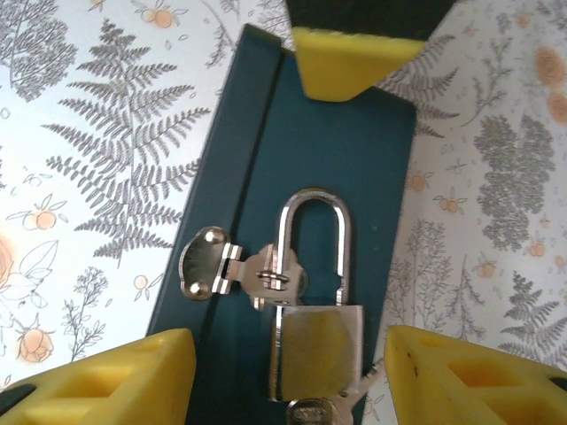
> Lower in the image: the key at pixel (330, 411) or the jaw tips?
the key at pixel (330, 411)
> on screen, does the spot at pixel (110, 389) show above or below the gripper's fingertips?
below
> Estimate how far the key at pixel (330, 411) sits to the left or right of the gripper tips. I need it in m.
0.012 m right
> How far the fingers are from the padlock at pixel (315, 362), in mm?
approximately 12 mm
